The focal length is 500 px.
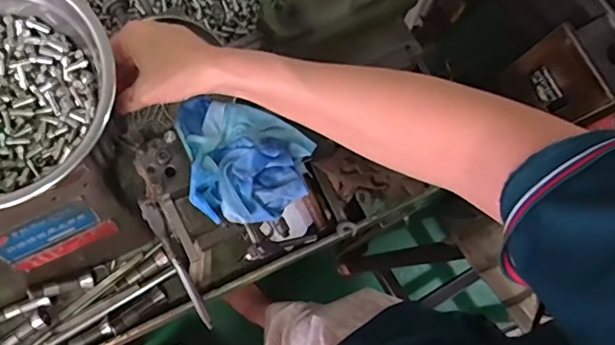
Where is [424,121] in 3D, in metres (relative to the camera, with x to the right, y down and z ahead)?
(0.074, -0.032, 0.349)

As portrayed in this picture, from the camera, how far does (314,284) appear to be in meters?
1.28

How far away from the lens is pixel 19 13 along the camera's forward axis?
0.37 meters

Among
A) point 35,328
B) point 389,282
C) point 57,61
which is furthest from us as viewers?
point 389,282

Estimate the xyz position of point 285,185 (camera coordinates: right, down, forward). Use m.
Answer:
(-0.022, 0.012, 0.446)

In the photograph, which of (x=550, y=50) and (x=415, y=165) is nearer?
(x=415, y=165)

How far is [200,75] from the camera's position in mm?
384

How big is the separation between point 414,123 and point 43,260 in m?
0.40

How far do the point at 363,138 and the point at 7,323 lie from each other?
1.718 feet

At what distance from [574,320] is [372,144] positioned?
0.555 ft

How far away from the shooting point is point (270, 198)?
44.3cm

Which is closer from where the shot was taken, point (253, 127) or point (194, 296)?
point (253, 127)

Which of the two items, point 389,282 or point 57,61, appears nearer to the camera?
point 57,61

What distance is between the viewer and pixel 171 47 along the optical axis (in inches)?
15.30

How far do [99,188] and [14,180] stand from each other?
0.363ft

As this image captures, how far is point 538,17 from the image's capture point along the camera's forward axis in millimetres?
869

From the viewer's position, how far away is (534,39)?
2.951 ft

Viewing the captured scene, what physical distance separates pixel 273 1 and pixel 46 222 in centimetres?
29.0

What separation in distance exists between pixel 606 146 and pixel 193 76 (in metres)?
0.27

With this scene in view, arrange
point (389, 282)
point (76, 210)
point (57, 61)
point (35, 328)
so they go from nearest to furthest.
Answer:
point (57, 61) < point (76, 210) < point (35, 328) < point (389, 282)

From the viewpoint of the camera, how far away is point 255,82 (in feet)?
1.24

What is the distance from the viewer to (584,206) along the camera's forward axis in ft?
0.85

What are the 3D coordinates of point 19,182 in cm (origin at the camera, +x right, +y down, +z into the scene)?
(-20.5, 0.7, 33.4)
